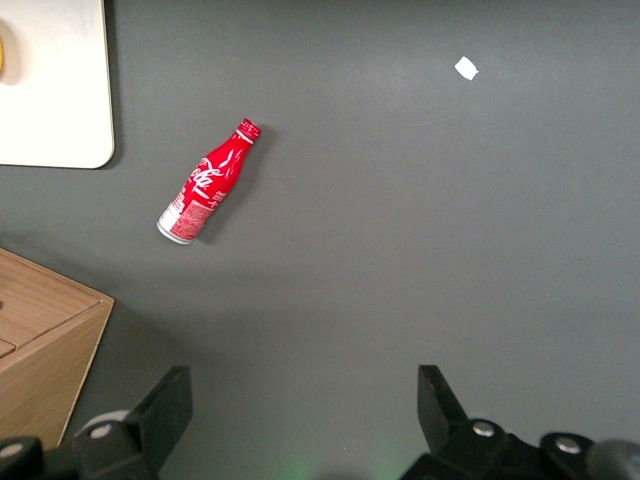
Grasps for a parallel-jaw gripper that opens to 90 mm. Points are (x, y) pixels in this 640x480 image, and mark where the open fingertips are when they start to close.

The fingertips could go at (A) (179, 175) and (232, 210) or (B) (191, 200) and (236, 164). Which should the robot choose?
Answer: A

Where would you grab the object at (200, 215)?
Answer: [[192, 165], [234, 198]]

